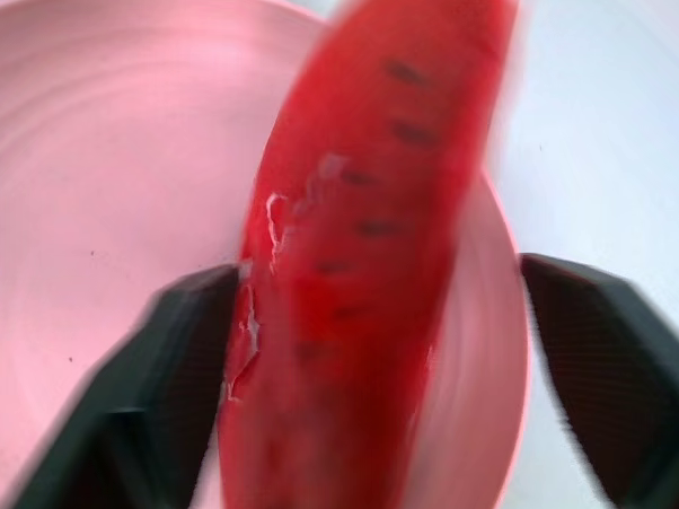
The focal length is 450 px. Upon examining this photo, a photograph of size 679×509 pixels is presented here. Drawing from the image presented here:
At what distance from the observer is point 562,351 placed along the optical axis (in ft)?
0.279

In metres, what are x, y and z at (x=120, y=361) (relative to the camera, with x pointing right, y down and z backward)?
(-0.032, 0.016, -0.065)

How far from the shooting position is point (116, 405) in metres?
0.059

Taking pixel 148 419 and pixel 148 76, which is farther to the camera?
pixel 148 76

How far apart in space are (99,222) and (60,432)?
0.272 feet

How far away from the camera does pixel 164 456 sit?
2.50 inches

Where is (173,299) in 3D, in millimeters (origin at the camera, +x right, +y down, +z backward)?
(-28, 8, -76)

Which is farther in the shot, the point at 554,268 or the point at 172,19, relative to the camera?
the point at 172,19

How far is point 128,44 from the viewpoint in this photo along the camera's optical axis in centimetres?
13.5

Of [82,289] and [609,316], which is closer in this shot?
[609,316]

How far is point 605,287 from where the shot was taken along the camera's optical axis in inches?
3.00

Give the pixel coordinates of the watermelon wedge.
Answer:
(354, 262)

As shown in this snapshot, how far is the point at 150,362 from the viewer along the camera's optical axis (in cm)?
6.4

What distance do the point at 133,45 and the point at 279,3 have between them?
0.052 meters

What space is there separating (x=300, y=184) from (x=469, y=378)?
0.085 m

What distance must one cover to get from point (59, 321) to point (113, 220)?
0.102 ft

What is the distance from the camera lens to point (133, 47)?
0.445 ft

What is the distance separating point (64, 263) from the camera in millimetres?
119
